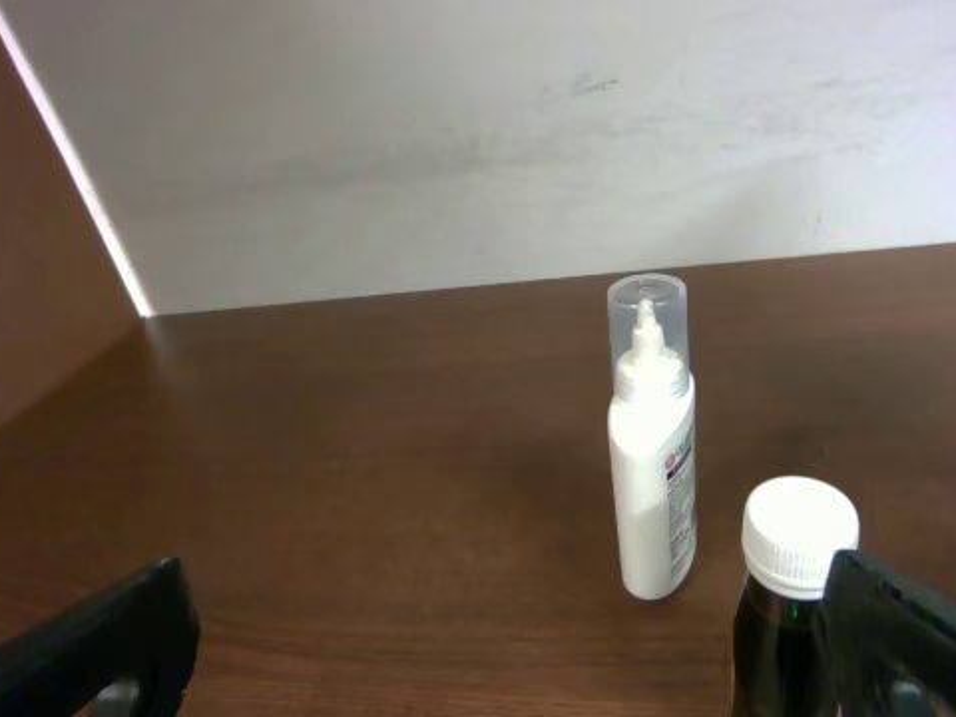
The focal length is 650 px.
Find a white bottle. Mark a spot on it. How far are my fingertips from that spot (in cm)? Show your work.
Where the fingertips would meet: pixel (506, 588), depth ≈ 9.5 cm
White bottle: pixel (652, 407), depth ≈ 24.5 cm
Ahead = object depth - fingertip depth = 24.5 - 9.5 = 15.0 cm
Right of the fingertips ≈ 5.4 cm
Down from the fingertips ≈ -1.6 cm
Distance = √(ahead² + right² + down²) = √(15.0² + 5.4² + (-1.6)²) = 16.0 cm
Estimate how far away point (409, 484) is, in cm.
39.9
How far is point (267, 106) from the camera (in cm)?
60.6
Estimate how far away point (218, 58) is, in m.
0.590
